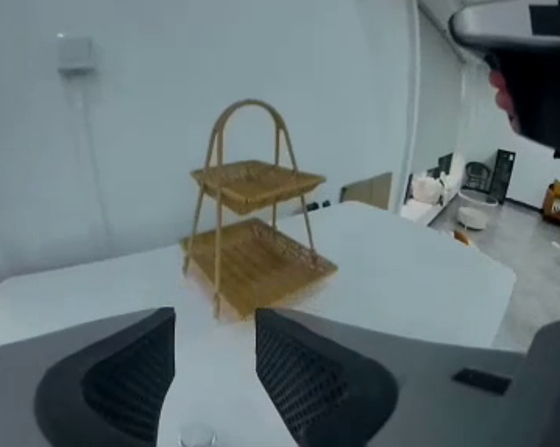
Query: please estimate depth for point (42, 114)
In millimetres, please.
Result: The depth is 314 millimetres.
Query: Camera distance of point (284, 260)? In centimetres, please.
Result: Approximately 51.7 centimetres.
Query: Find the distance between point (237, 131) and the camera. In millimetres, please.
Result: It's roughly 686 millimetres from the lens.
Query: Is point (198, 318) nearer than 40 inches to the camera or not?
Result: Yep.
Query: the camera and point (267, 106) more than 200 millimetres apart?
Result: Yep.
